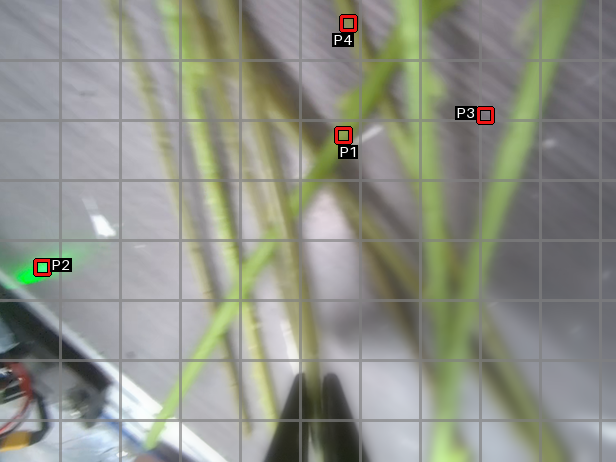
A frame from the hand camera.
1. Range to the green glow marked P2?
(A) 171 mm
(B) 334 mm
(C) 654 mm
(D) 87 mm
A
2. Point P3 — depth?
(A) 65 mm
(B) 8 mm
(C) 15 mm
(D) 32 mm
A
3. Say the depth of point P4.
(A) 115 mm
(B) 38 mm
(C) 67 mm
C
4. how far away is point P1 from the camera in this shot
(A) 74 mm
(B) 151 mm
A
